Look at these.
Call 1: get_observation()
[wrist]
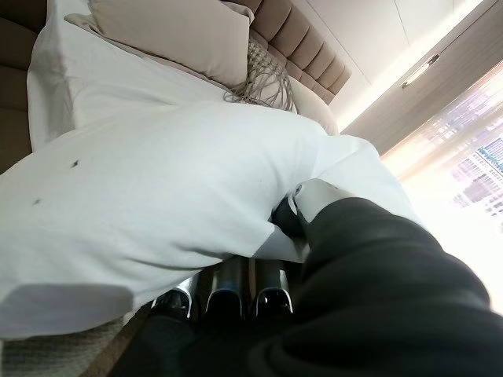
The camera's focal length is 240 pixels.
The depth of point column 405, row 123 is 2.30 m.
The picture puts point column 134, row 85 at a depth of 0.55 m.
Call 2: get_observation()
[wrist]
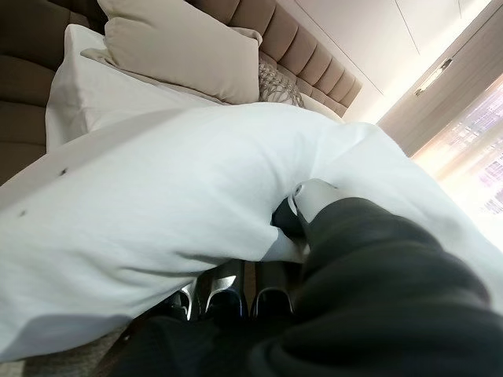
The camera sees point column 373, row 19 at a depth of 1.47 m.
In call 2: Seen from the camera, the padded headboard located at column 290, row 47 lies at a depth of 1.22 m.
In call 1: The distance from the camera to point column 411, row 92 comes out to 2.19 m.
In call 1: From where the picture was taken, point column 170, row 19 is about 0.72 m away.
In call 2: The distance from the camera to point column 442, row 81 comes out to 2.01 m.
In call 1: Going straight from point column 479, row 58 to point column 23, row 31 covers 2.75 m.
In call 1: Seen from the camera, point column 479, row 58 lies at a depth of 1.86 m.
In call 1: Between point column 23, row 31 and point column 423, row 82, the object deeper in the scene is point column 423, row 82.
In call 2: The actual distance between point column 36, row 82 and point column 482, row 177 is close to 2.94 m.
